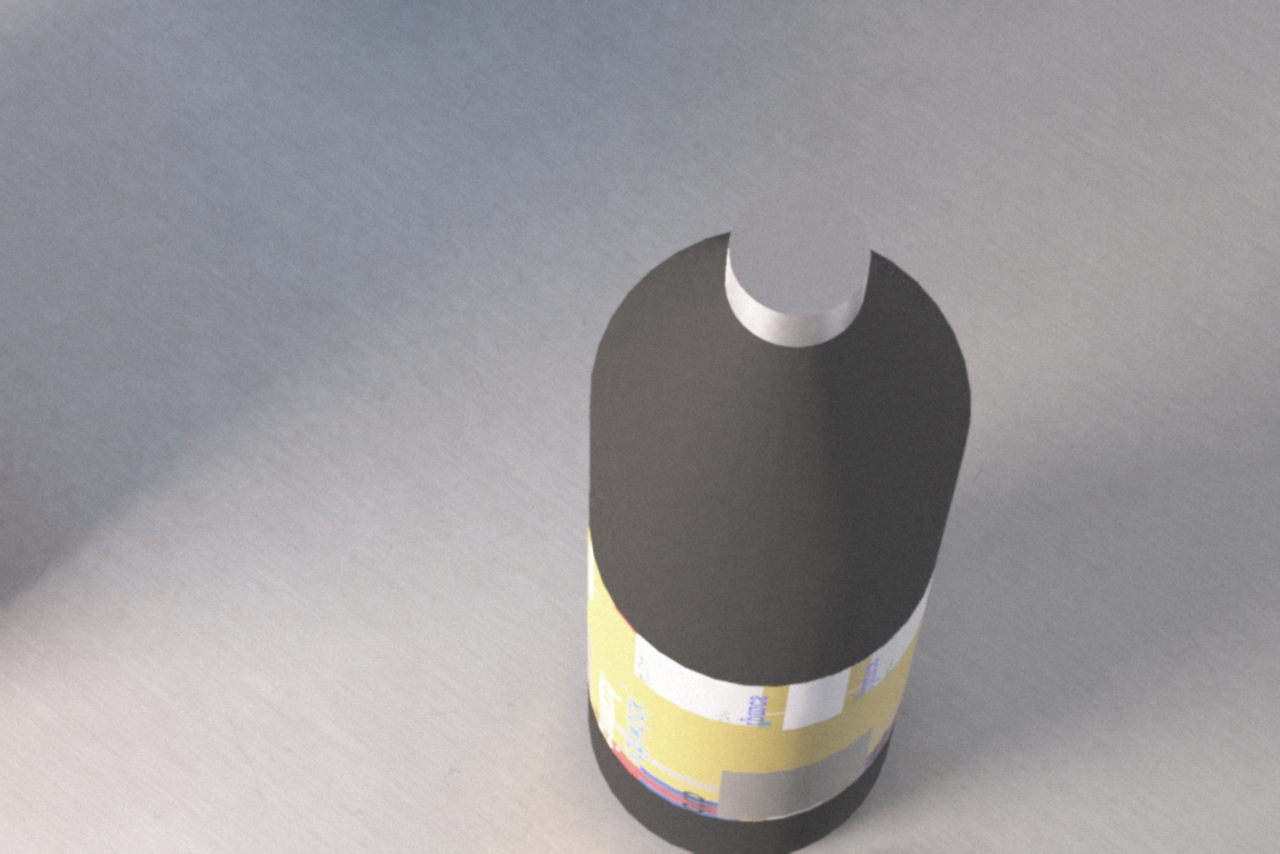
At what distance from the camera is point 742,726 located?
91.8 cm

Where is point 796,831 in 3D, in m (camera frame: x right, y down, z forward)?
(0.044, 0.113, 1.013)

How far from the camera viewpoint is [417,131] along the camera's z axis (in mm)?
1120

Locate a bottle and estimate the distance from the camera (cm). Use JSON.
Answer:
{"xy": [764, 524], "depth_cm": 80.8}

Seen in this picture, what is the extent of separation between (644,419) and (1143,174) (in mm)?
351

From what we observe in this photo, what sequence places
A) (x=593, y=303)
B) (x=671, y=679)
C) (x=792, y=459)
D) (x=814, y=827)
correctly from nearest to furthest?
(x=792, y=459) < (x=671, y=679) < (x=814, y=827) < (x=593, y=303)

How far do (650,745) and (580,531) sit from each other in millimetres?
121

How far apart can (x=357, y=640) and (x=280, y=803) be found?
5.4cm

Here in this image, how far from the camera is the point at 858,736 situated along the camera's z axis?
957 mm

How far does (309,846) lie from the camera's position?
1.031m

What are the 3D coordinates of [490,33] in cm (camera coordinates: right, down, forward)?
(-4.7, -12.3, 113.4)

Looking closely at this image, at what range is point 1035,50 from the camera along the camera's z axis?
44.66 inches

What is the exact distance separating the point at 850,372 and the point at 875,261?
0.152 ft

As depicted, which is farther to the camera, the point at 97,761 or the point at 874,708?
the point at 97,761

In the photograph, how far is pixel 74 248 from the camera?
1103mm

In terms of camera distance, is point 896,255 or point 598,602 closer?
point 598,602

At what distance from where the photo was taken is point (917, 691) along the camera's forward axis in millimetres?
1052

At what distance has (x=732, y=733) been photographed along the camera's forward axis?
0.924 m
